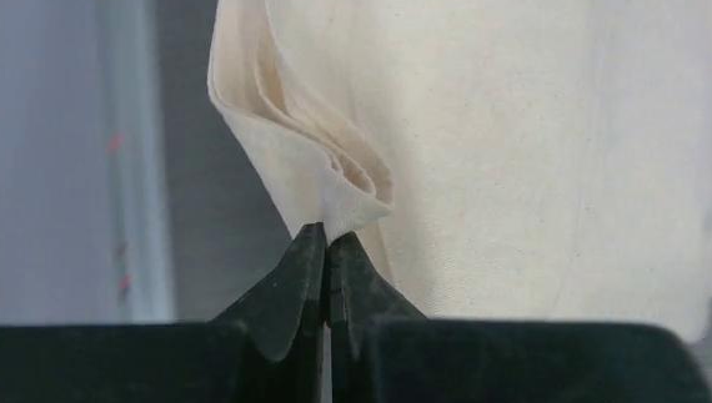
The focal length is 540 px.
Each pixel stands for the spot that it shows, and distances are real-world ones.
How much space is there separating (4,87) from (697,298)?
18.78 inches

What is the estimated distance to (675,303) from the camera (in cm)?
29.7

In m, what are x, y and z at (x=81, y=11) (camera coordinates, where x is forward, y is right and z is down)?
(0.486, -0.258, -0.178)

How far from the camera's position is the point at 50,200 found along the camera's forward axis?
1.381 ft

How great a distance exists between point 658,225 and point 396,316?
256mm

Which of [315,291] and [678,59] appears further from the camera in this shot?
[678,59]

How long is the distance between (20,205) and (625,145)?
1.325ft

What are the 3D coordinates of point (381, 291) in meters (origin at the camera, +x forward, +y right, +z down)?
(0.097, 0.004, 0.016)

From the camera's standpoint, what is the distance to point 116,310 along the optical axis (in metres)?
0.46

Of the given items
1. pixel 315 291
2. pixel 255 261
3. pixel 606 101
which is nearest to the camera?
pixel 315 291

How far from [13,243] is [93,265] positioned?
0.277ft

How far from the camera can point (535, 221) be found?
10.47 inches

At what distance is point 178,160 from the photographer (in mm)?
456

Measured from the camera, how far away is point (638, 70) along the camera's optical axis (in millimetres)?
286

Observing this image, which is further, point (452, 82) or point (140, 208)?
point (140, 208)

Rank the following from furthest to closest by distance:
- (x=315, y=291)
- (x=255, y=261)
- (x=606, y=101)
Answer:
(x=255, y=261), (x=606, y=101), (x=315, y=291)

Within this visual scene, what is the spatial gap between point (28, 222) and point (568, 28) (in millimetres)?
388

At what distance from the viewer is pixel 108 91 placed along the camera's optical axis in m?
0.48

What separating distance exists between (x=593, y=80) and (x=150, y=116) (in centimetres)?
35.6

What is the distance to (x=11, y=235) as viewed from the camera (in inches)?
14.86

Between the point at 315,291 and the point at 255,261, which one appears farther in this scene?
the point at 255,261

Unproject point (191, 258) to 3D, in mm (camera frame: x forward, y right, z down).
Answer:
(446, -137, 47)

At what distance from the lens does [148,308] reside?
1.470 feet
